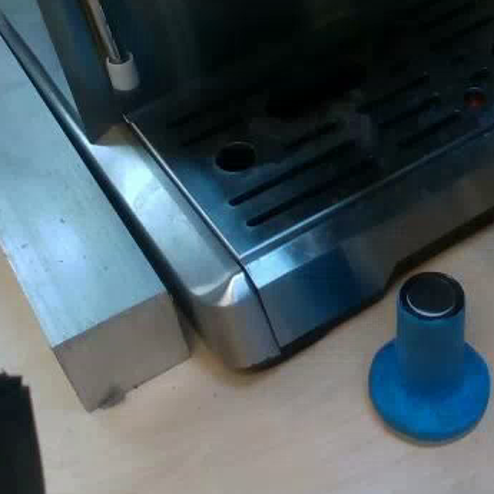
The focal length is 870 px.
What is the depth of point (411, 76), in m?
0.42
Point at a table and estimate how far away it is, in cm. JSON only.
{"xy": [264, 473], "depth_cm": 35.6}
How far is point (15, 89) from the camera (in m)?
0.46
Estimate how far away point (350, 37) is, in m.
0.45
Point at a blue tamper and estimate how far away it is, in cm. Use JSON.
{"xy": [430, 358], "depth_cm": 33.0}
